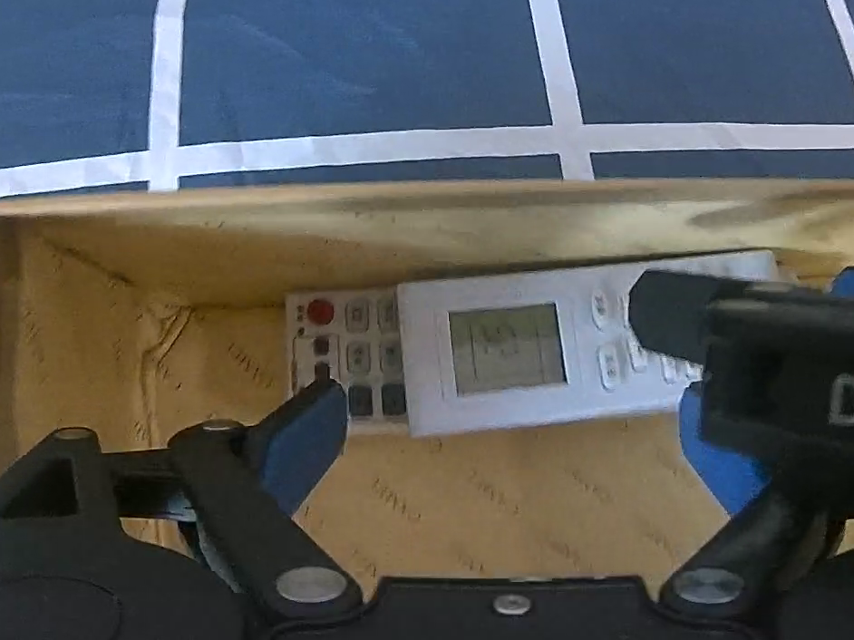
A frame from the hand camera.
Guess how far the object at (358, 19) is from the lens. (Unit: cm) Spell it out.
Twenty-six centimetres.
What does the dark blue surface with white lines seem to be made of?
It seems to be made of fabric.
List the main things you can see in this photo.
Remote controls, open box, checked cloth, gripper
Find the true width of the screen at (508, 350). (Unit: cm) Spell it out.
Three centimetres.
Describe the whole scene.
A black gripper with blue pads on its fingers reaches over an open box with a yellowish-tan inside. Two pale remote controls lie in the box, one partly on top of the other. Beyond the box is a dark blue surface with a grid of white lines.
